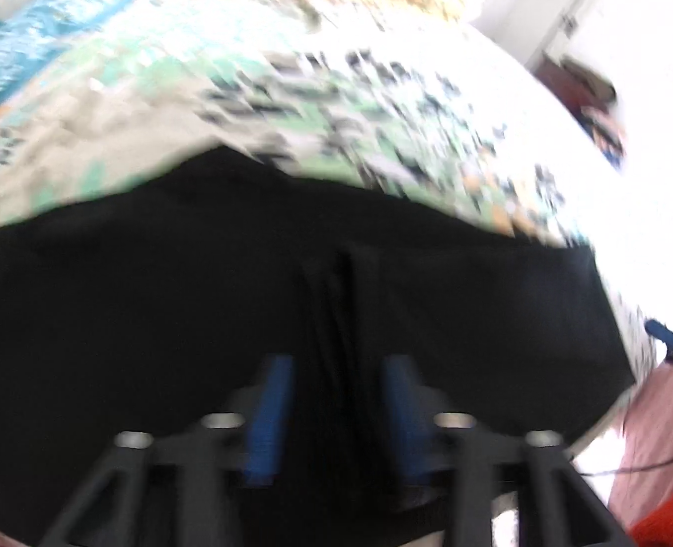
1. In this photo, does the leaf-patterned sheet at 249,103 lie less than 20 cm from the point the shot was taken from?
no
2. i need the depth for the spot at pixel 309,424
13.0 cm
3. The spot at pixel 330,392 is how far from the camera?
13.9 cm
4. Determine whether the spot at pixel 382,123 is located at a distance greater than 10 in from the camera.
yes
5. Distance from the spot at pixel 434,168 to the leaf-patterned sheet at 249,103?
20.5 cm
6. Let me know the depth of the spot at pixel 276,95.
29.9 cm
